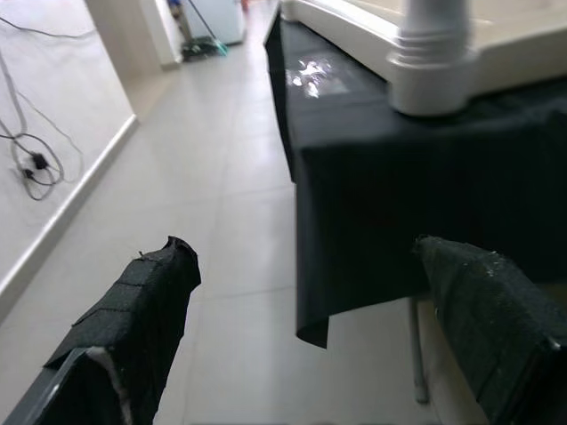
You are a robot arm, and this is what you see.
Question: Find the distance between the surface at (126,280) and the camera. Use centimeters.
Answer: ~8.0 cm.

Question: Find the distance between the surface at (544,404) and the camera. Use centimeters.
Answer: ~6.3 cm.

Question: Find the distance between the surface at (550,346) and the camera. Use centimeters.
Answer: ~6.4 cm.

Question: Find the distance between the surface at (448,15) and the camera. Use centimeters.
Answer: ~23.9 cm.

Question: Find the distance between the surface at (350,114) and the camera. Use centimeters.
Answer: ~30.4 cm.

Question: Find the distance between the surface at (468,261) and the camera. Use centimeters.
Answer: ~8.1 cm.

